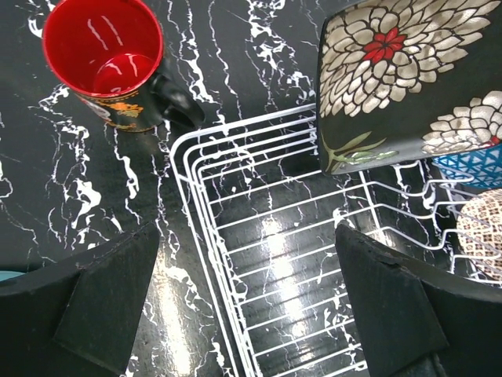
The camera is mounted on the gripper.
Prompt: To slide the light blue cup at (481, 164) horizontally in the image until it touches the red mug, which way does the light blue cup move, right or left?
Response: left

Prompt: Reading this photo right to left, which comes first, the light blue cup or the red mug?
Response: the light blue cup

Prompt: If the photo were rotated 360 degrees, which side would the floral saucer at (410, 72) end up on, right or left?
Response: right

